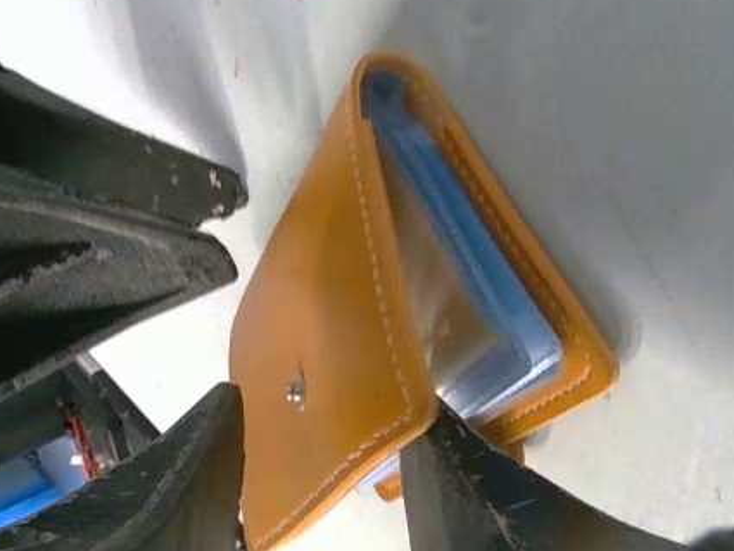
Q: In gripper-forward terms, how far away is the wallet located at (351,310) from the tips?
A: Close to 0.6 cm.
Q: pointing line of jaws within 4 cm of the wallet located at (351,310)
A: Yep.
